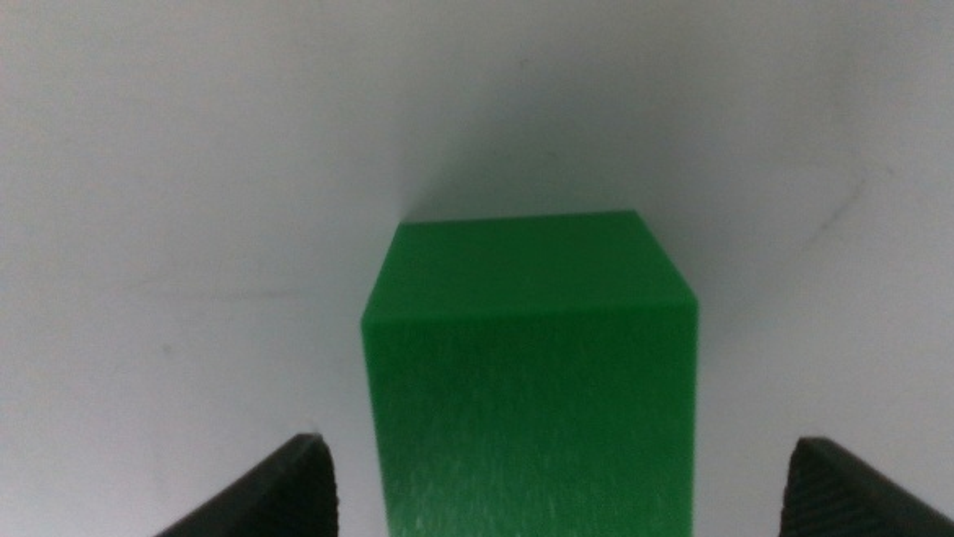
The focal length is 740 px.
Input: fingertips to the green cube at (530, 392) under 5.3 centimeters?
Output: yep
